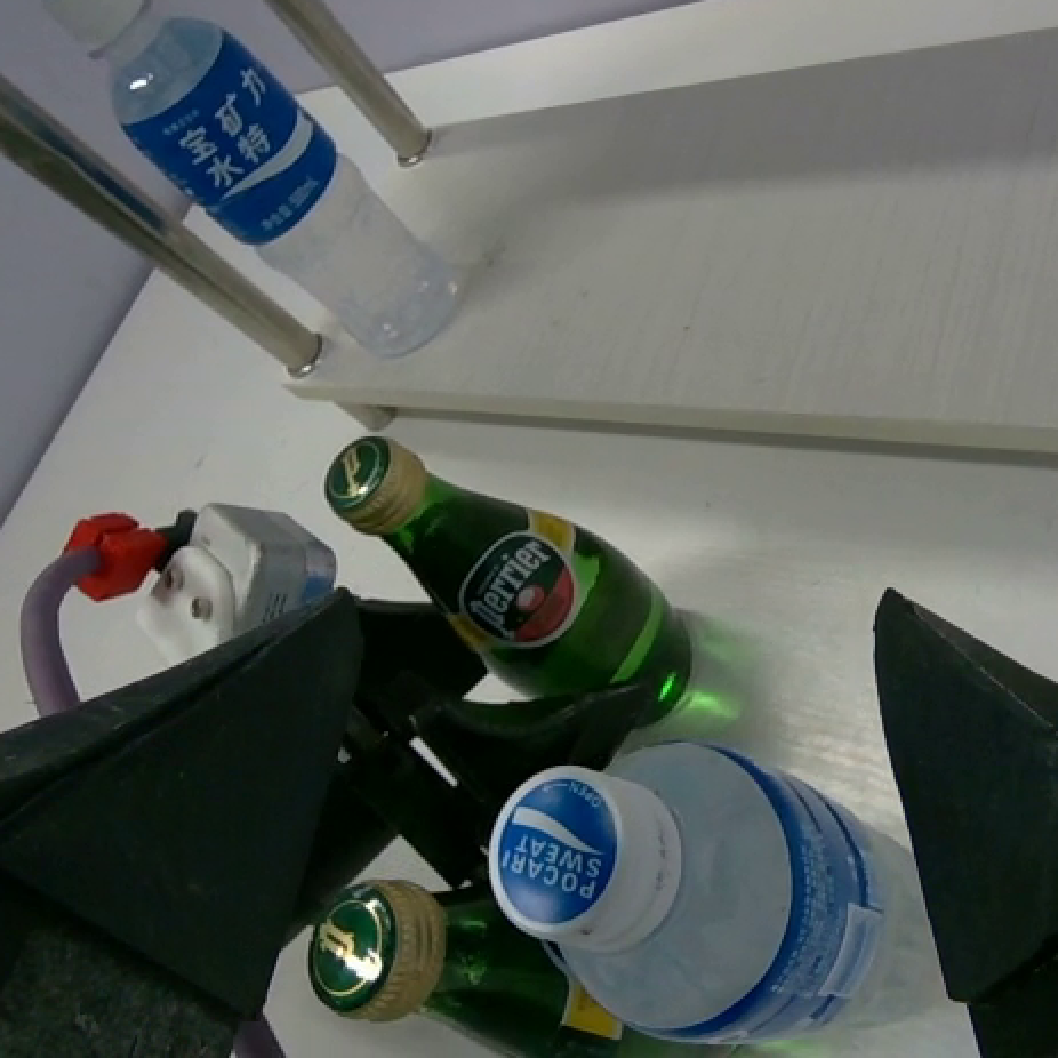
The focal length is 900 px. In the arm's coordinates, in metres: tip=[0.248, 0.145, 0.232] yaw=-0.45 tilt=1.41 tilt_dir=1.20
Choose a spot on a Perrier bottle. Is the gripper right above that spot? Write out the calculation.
Perrier bottle: at (558, 611)
Going straight down, the gripper lands at: (923, 834)
Gap right in the picture ≈ -0.093 m
Gap up in the picture ≈ 0.066 m
Picture right, in the arm's axes = (cos(yaw), sin(yaw)) = (cos(-0.45), sin(-0.45)) = (0.900, -0.435)
Picture up, in the arm's axes = (-sin(yaw), cos(yaw)) = (0.435, 0.900)
Move = gap right · picture right + gap up · picture up = -0.093 · (0.900, -0.435) + 0.066 · (0.435, 0.900) = (-0.055, 0.100) m
Goal = tip + move = (0.248, 0.145) + (-0.055, 0.100) = (0.193, 0.245) m
Length of the move = √((-0.055)² + 0.100²) = 0.114 m
Lined up (within 0.02 m)? 0.114 ≥ 0.02, so no
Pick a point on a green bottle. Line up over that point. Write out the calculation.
Green bottle: at (394, 954)
Going straight down, the gripper lands at: (923, 834)
Gap right in the picture ≈ -0.094 m
Gap up in the picture ≈ -0.045 m
Picture right, in the arm's axes = (cos(yaw), sin(yaw)) = (cos(-0.45), sin(-0.45)) = (0.900, -0.435)
Picture up, in the arm's axes = (-sin(yaw), cos(yaw)) = (0.435, 0.900)
Move = gap right · picture right + gap up · picture up = -0.094 · (0.900, -0.435) + (-0.045) · (0.435, 0.900) = (-0.104, 0.000) m
Goal = tip + move = (0.248, 0.145) + (-0.104, 0.000) = (0.144, 0.145) m
Length of the move = √((-0.104)² + 0.000²) = 0.104 m
Lined up already (within 0.02 m)? 0.104 ≥ 0.02, so no
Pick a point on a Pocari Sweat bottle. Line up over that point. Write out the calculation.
Pocari Sweat bottle: at (202, 108)
Going straight down, the gripper lands at: (923, 834)
Gap right in the picture ≈ -0.196 m
Gap up in the picture ≈ 0.255 m
Picture right, in the arm's axes = (cos(yaw), sin(yaw)) = (cos(-0.45), sin(-0.45)) = (0.900, -0.435)
Picture up, in the arm's axes = (-sin(yaw), cos(yaw)) = (0.435, 0.900)
Move = gap right · picture right + gap up · picture up = -0.196 · (0.900, -0.435) + 0.255 · (0.435, 0.900) = (-0.065, 0.315) m
Goal = tip + move = (0.248, 0.145) + (-0.065, 0.315) = (0.183, 0.460) m
Length of the move = √((-0.065)² + 0.315²) = 0.322 m
Lined up already (within 0.02 m)? 0.322 ≥ 0.02, so no
